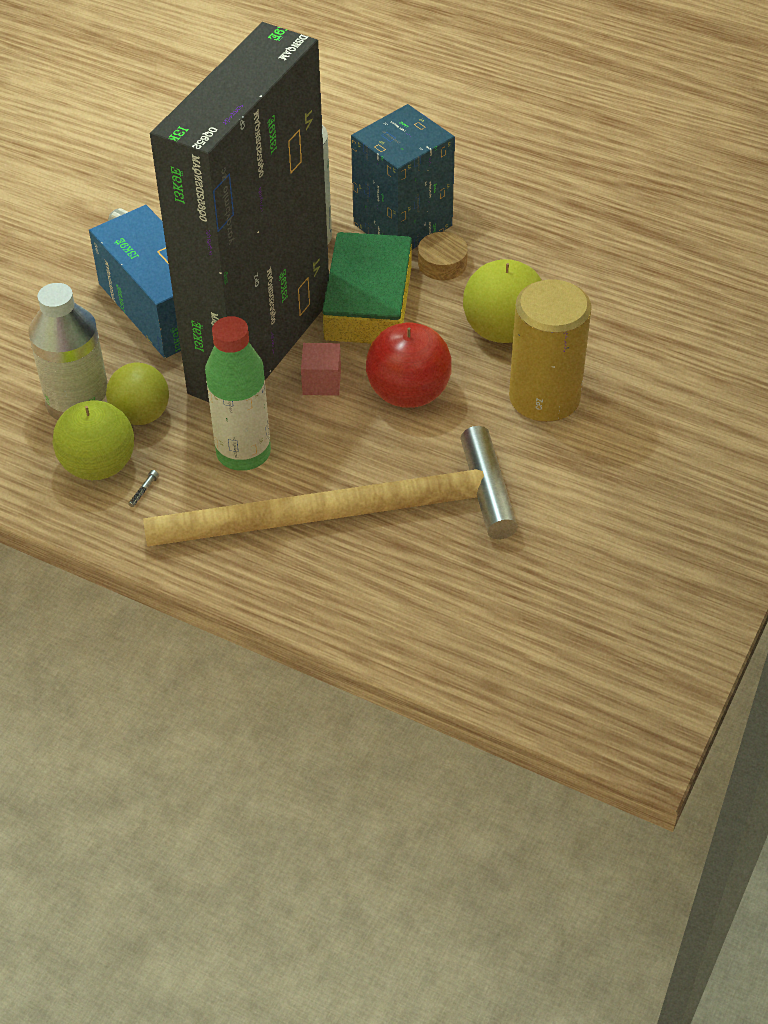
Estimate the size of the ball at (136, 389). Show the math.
Physical size ~ 5.6 cm
Endpoints: (115, 371), (162, 412)
Size in the image = sqrt((162 - 115)**2 + (412 - 371)**2) = 62 px
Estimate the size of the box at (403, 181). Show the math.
Physical size ~ 12.4 cm
Endpoints: (403, 107), (403, 235)
Size in the image = 235 - 107 = 128 px
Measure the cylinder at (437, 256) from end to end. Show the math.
Physical size ~ 4.7 cm
Endpoints: (418, 256), (466, 256)
Size in the image = 466 - 418 = 48 px
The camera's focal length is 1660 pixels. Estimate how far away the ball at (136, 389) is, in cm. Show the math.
Distance from the camera = focal length * physical size / size in the image = 1660 * 5.6 / 62 = 149.9 cm
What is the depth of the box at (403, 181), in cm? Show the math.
Distance from the camera = focal length * physical size / size in the image = 1660 * 12.4 / 128 = 160.8 cm
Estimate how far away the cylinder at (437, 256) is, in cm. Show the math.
Distance from the camera = focal length * physical size / size in the image = 1660 * 4.7 / 48 = 162.5 cm
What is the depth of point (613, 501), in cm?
146.4
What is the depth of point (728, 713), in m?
2.064
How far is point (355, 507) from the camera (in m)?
1.437
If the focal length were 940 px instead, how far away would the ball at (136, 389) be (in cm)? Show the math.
Distance from the camera = focal length * physical size / size in the image = 940 * 5.6 / 62 = 84.9 cm
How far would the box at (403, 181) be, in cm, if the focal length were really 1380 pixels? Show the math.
Distance from the camera = focal length * physical size / size in the image = 1380 * 12.4 / 128 = 133.7 cm
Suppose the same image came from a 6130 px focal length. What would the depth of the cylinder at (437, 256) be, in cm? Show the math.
Distance from the camera = focal length * physical size / size in the image = 6130 * 4.7 / 48 = 600.2 cm
